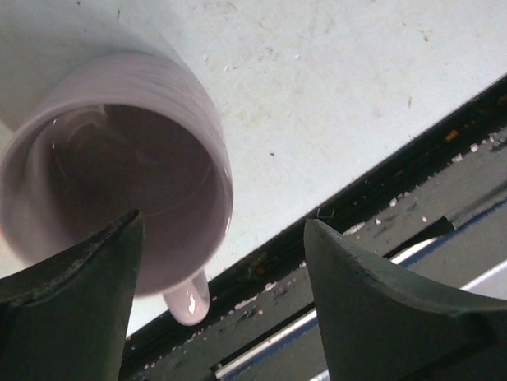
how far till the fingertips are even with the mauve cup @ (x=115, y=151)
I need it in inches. 2.7 in.
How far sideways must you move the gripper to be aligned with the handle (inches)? 0.7 in left.
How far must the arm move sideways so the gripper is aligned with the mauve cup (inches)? 2.5 in left.
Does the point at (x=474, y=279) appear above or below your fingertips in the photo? Below.
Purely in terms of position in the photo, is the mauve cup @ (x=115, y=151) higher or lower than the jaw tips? Higher.
